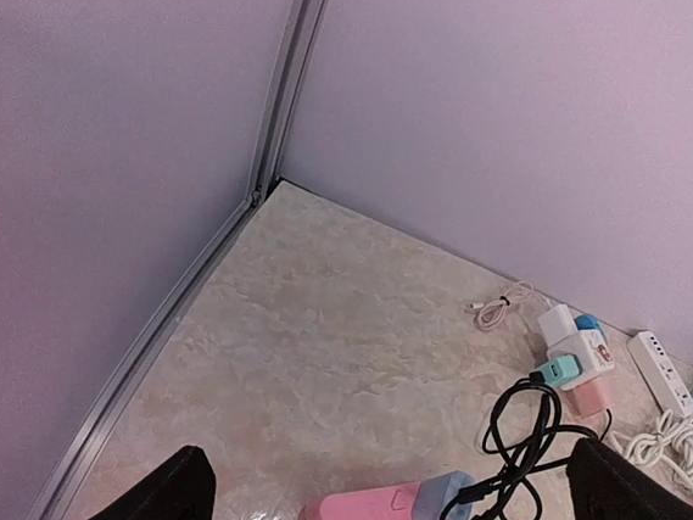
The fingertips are 27.5 cm off the table.
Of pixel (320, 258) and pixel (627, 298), pixel (627, 298) is higher.
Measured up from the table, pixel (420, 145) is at 13.0 cm.
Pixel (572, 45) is 32.6 cm above the table.
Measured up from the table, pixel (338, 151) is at 7.3 cm.
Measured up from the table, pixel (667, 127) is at 30.6 cm.
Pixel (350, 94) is 15.6 cm above the table.
